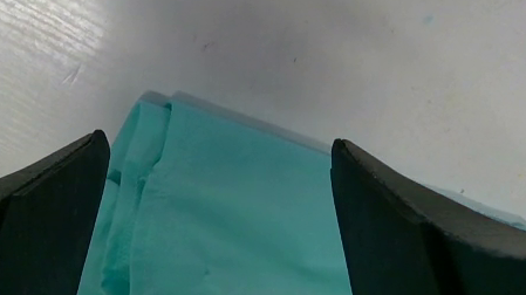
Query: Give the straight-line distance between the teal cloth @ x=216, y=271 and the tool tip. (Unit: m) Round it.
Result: 0.17 meters
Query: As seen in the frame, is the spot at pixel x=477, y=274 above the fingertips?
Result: no
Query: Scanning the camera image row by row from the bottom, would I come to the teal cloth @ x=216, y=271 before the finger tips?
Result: yes
